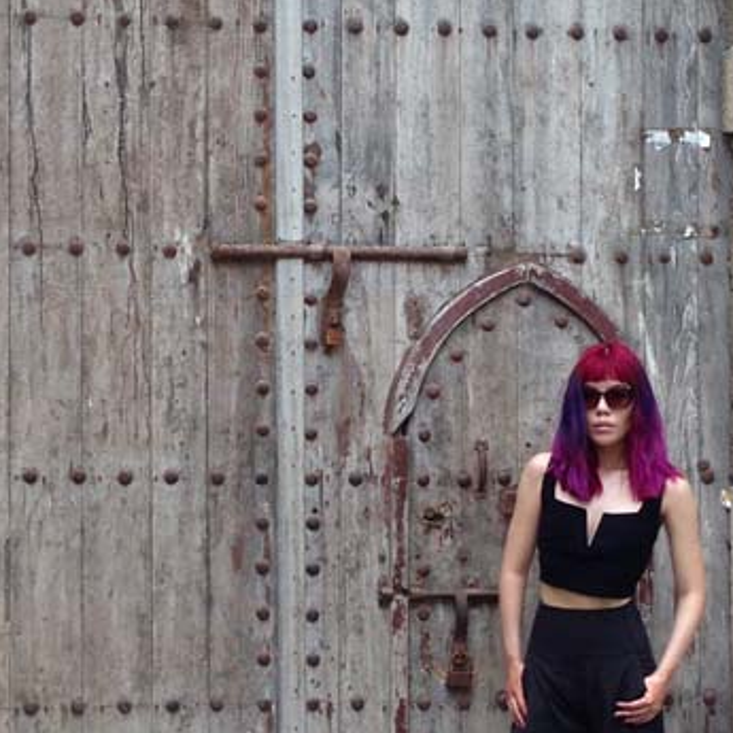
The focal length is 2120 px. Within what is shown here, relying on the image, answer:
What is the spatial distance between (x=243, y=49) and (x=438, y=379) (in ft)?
2.94

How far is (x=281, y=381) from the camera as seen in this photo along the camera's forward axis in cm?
491

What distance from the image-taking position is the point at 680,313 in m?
5.10

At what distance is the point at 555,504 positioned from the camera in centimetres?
461

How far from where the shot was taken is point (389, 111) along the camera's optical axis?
16.4 ft

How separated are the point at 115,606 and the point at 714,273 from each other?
1631 mm

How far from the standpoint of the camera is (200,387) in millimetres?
4880

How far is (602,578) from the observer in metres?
4.58

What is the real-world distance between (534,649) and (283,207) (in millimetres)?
1163

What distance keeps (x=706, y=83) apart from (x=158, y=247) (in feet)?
4.54

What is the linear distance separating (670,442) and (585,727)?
0.79 meters

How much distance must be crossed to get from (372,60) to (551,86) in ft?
1.43

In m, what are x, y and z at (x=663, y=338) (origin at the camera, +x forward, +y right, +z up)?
(5.09, 0.71, 0.07)

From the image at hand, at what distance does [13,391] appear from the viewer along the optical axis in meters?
4.78

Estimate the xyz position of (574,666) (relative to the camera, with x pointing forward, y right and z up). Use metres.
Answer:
(4.61, 0.45, -0.65)

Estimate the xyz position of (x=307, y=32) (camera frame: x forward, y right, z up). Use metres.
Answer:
(4.95, -0.14, 0.78)

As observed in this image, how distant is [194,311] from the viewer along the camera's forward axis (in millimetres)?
4882

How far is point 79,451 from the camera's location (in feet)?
15.8
